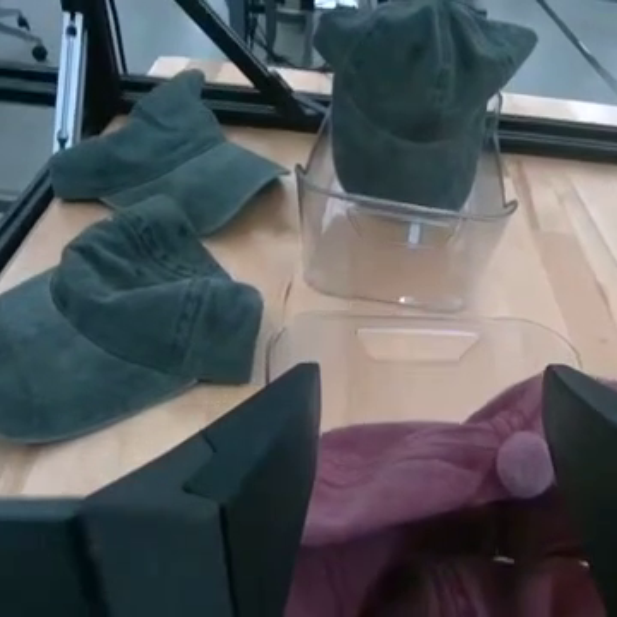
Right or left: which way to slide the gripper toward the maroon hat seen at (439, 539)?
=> Right
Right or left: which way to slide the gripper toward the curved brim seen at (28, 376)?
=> Left
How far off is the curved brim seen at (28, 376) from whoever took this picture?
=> 0.336 metres
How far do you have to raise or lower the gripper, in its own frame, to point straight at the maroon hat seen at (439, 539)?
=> Down 0.091 metres
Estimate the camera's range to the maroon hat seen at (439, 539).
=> 0.201 metres
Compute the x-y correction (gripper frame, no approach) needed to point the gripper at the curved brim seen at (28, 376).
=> Left 0.219 metres, down 0.099 metres
